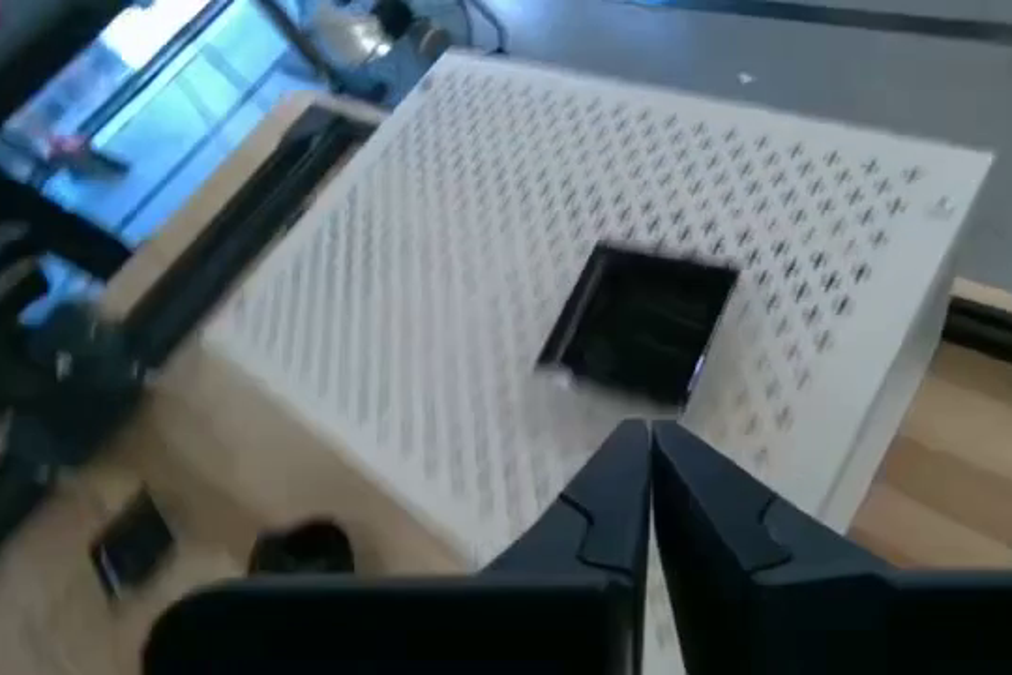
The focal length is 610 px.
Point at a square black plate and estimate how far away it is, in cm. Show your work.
Location: (634, 327)
Edge pixels: (616, 387), (658, 255)
Size in the image = √((658 - 616)² + (387 - 255)²) = 139 px
Real size ≈ 5.6 cm
Distance = focal length × real size / size in the image = 610 × 5.6 / 139 = 24.6 cm
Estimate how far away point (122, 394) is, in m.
0.549
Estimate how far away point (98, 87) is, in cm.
282.6
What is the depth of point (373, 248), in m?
0.323
